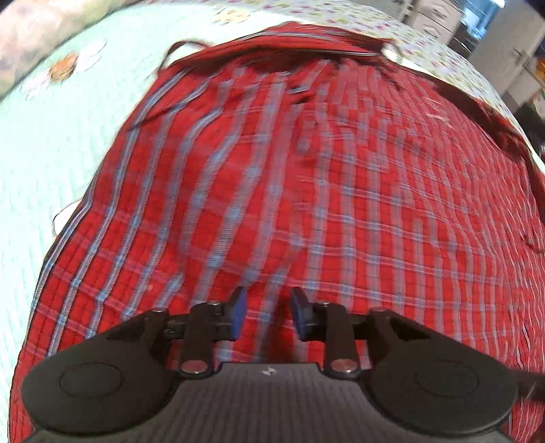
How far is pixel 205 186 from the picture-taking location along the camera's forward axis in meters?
0.174

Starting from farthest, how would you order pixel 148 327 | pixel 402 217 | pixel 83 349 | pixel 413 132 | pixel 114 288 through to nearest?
1. pixel 413 132
2. pixel 402 217
3. pixel 114 288
4. pixel 148 327
5. pixel 83 349

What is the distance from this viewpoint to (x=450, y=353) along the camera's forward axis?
0.182 feet

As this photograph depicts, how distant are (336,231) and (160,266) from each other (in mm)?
137

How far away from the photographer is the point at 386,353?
6.6cm

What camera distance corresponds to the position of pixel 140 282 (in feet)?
0.543

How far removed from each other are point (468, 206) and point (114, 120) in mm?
409

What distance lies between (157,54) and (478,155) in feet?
1.747

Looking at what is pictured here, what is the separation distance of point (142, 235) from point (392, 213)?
8.31 inches

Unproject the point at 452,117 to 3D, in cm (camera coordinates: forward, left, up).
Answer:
(33.6, -33.9, 21.1)

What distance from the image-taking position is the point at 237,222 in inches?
6.74

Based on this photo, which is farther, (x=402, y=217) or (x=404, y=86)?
(x=404, y=86)

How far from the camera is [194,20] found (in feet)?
1.135

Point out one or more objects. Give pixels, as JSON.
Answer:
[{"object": "boxes", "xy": [439, 17]}, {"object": "bedspread", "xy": [51, 143]}]

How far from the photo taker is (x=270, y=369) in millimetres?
62

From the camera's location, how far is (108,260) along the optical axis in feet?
0.542

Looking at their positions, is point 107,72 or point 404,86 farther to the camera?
point 404,86

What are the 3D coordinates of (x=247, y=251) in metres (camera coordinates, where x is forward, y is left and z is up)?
(0.167, 0.012, -0.012)
